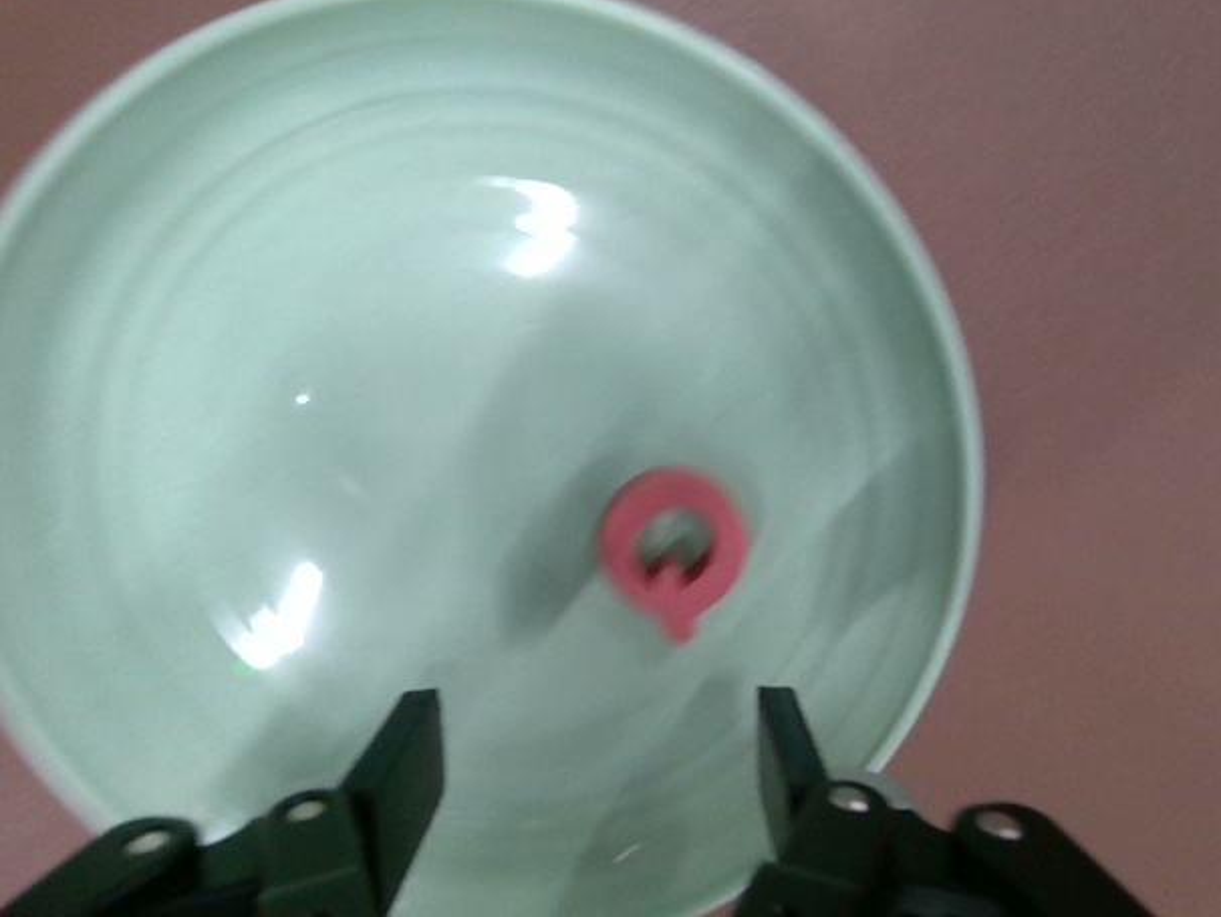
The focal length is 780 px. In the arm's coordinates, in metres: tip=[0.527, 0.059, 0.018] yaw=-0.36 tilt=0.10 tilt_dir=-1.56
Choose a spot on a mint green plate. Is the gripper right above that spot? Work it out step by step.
Mint green plate: pixel (414, 260)
Spot straight below the gripper: (599, 674)
Gap right in the image ≈ -0.036 m
Gap up in the image ≈ 0.095 m
Image right, in the arm's axes = (cos(yaw), sin(yaw)) = (cos(-0.36), sin(-0.36)) = (0.936, -0.352)
Image up, in the arm's axes = (-sin(yaw), cos(yaw)) = (0.352, 0.936)
Move = gap right × image right + gap up × image up = -0.036 × (0.936, -0.352) + 0.095 × (0.352, 0.936) = (0.000, 0.102) m
New position = tip + move = (0.527, 0.059) + (0.000, 0.102) = (0.527, 0.161) m
Length of the move = √(0.000² + 0.102²) = 0.102 m
Lined up (within 0.02 m)? 0.102 ≥ 0.02, so no
